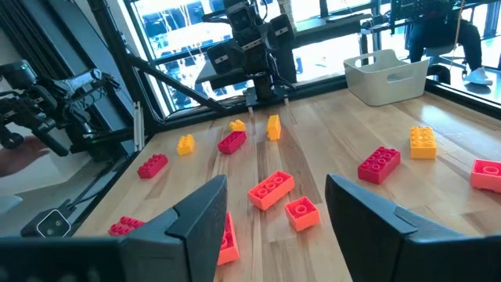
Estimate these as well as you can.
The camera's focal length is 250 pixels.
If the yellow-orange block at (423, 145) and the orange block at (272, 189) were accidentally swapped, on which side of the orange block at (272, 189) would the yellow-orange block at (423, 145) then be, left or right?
left
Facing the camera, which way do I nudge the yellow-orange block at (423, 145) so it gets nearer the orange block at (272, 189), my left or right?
right
